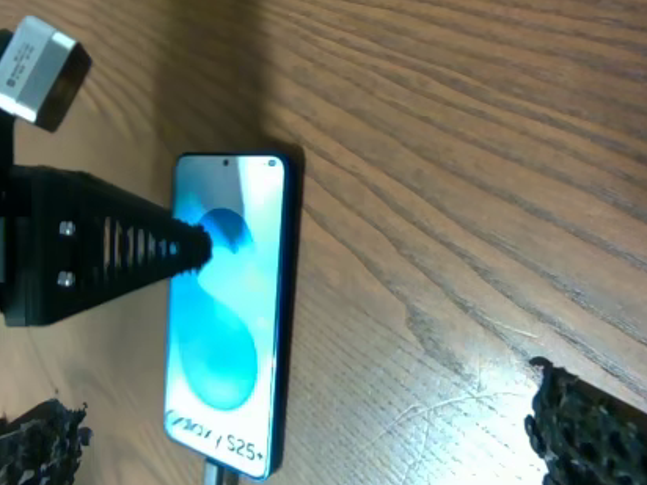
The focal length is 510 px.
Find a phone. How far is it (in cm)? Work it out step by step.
Pixel: (234, 187)
Edge pixels: (224, 465), (239, 155)
Span in the image = sqrt((239 - 224)^2 + (465 - 155)^2) = 310 px
Real span: about 15.8 cm
Depth = focal length * real span / span in the image = 510 * 15.8 / 310 = 26.0 cm
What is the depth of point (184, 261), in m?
0.24
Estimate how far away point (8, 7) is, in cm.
56.5
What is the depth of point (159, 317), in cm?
32.8
